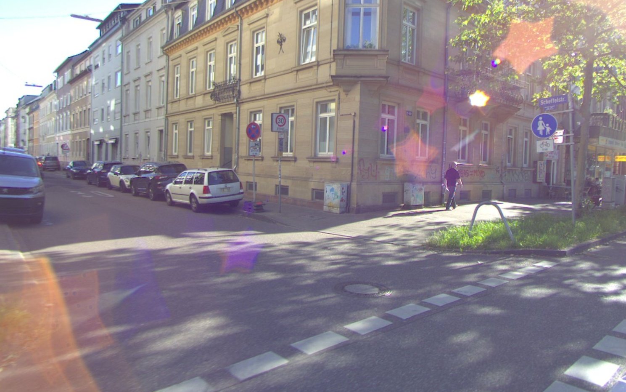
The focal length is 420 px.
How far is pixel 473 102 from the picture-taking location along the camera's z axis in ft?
55.4

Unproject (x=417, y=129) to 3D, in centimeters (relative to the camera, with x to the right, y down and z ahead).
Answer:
(394, -243, 1581)

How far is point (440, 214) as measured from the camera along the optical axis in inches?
542

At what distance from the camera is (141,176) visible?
63.2 feet

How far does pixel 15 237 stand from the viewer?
26.4ft

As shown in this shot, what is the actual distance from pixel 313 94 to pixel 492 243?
8847 millimetres

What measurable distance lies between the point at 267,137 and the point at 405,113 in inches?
236

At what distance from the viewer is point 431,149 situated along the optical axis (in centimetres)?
1665

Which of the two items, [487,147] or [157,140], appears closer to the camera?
[487,147]

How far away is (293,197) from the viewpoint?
1629 centimetres

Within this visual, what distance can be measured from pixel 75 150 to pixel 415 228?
51.5 meters

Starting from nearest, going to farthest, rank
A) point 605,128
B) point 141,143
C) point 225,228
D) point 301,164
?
point 225,228, point 301,164, point 605,128, point 141,143

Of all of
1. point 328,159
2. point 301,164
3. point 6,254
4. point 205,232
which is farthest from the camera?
point 301,164

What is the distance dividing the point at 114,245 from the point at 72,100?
53.2 m

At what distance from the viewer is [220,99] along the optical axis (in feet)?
68.7

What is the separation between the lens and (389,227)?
36.2 feet

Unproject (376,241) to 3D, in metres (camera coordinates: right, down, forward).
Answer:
(1.38, 0.95, 9.27)

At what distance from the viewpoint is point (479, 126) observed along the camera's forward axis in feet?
61.3

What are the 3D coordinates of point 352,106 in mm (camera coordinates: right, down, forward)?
(1312, -2883, 13924)

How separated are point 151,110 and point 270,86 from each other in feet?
49.5

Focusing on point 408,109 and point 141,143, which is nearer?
point 408,109

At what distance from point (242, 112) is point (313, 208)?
711 centimetres
